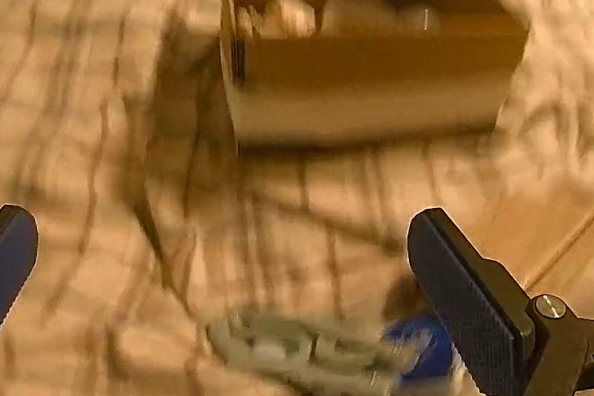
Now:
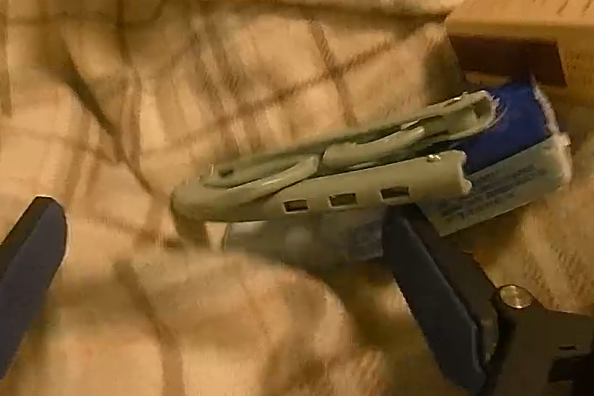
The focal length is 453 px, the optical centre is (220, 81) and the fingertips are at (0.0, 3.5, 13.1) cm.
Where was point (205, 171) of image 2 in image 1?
[232, 317]
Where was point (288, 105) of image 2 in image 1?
[298, 286]
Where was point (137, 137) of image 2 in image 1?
[187, 276]
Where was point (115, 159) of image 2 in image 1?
[162, 284]
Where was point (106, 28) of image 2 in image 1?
[179, 189]
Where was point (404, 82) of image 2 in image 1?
[378, 288]
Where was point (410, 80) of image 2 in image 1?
[382, 287]
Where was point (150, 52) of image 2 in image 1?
[205, 211]
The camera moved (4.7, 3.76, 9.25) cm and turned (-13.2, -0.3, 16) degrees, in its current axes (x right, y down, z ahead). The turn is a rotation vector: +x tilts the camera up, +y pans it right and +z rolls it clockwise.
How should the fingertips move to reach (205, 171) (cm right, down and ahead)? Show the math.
Match in image 1: (232, 317)
Lens distortion: too large to triangulate
Depth by eye ≈ 19.5 cm
Right of the camera = (x − centre x) × depth / focal length = (205 − 220) × 19.5 / 453 = -0.6 cm
Down from the camera = (y − centre y) × depth / focal length = (171 − 81) × 19.5 / 453 = 3.9 cm
From the fingertips = (right, down, depth) − fingertips = (-0.6, 3.9, 19.5) − (0.0, 3.5, 13.1) = (-0.6, 0.4, 6.4) cm
Between the fingers? no
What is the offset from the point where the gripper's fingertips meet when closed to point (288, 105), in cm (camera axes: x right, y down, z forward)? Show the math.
Match in image 1: (298, 286)
Lens distortion: too large to triangulate
Depth by eye ≈ 19.8 cm
Right of the camera = (x − centre x) × depth / focal length = (288 − 220) × 19.8 / 453 = 3.0 cm
Down from the camera = (y − centre y) × depth / focal length = (105 − 81) × 19.8 / 453 = 1.0 cm
From the fingertips = (right, down, depth) − fingertips = (3.0, 1.0, 19.8) − (0.0, 3.5, 13.1) = (3.0, -2.5, 6.7) cm
Between the fingers? no
